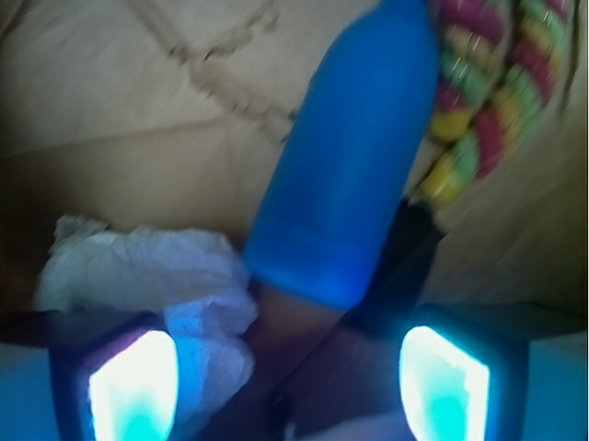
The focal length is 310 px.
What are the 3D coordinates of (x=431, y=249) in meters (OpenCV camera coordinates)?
(0.057, 0.009, 0.113)

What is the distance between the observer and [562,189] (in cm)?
11.0

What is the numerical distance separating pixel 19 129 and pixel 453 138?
0.147 m

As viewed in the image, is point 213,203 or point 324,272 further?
point 213,203

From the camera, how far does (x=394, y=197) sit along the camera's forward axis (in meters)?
0.082

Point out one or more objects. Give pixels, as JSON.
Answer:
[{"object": "white paper", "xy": [152, 267]}]

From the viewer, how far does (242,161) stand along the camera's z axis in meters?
0.103

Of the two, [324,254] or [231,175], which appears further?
[231,175]

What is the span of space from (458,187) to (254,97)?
0.078 m

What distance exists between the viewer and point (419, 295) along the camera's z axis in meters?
0.117

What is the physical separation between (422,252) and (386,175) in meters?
0.049

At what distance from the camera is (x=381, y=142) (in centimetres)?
7.6

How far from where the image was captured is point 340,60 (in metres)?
0.077

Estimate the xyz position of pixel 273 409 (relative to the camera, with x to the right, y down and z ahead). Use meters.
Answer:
(-0.002, 0.074, 0.119)

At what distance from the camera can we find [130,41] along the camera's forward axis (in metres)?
0.090

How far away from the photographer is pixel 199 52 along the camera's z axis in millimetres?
94
